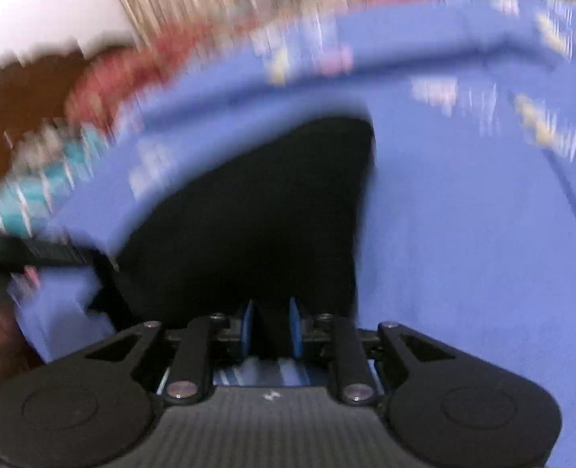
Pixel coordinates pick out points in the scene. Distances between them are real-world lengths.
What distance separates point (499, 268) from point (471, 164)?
12.6cm

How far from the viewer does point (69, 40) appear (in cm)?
83.2

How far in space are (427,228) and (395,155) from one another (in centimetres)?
11.4

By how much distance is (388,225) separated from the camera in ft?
0.741

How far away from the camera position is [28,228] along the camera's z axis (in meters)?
0.545

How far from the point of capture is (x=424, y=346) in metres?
0.075

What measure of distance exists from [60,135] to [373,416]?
0.956 meters

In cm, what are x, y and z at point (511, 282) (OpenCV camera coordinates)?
(14.5, 3.1, 14.9)

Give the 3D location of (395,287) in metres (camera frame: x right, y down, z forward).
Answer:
(0.071, 0.035, 0.184)

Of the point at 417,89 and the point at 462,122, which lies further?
the point at 417,89

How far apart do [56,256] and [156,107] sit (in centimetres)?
72.0

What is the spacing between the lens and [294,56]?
52.6 cm

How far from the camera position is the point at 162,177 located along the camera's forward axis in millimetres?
449

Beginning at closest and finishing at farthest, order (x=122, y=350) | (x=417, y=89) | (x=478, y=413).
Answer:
(x=478, y=413) → (x=122, y=350) → (x=417, y=89)

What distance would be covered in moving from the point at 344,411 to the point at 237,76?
67.1 cm

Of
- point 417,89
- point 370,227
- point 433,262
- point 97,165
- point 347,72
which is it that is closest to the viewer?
point 433,262

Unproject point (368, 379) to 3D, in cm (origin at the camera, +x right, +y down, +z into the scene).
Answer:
(1.9, 3.3, 6.0)

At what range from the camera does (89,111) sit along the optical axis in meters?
0.790

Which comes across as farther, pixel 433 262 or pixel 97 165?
pixel 97 165

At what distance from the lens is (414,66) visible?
0.420 metres

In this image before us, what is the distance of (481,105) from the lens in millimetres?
310

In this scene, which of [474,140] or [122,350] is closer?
[122,350]

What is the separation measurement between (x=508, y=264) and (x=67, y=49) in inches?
59.48
